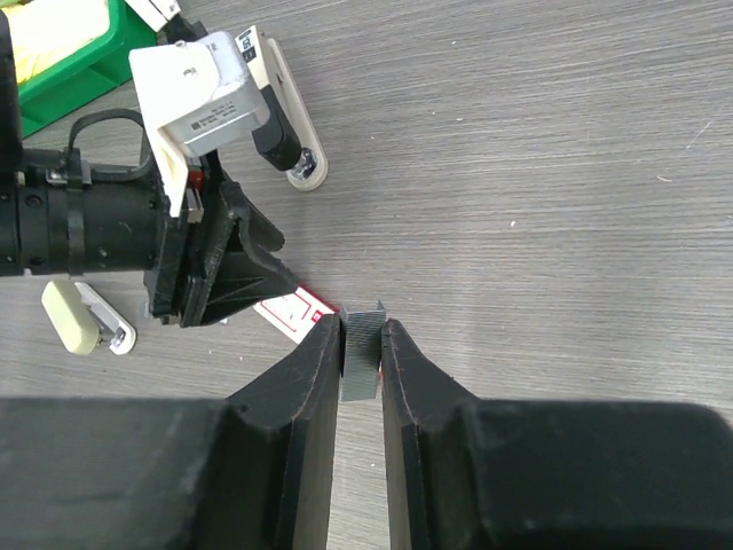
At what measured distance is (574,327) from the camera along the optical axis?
0.292 metres

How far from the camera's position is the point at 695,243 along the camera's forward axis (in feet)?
0.892

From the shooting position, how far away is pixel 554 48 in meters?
0.317

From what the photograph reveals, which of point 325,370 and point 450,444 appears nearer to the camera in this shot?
point 450,444

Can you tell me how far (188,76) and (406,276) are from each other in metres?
0.209

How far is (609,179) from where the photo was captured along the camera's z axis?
294mm

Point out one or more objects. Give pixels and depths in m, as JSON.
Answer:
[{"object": "stapler", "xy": [282, 127], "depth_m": 0.330}]

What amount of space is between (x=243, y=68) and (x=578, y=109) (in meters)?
0.236

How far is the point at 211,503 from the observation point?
0.112ft

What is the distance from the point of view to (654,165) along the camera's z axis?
285 millimetres

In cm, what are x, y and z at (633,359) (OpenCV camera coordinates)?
(16.6, 5.3, 27.7)

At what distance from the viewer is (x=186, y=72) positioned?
17.4 centimetres

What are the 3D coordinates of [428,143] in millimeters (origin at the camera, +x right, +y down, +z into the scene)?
(47, -101, 346)

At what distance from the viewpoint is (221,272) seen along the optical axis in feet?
0.866

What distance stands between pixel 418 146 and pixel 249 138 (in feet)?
0.539

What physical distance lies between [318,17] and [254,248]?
0.847 ft

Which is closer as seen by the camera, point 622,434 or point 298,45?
point 622,434

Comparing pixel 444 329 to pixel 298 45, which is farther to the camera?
pixel 298 45
